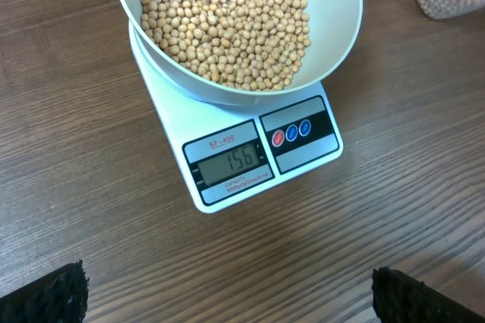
- left-right and up-down from the tool axis to the bowl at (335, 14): Right by 0.076 meters, then up by 0.077 meters.
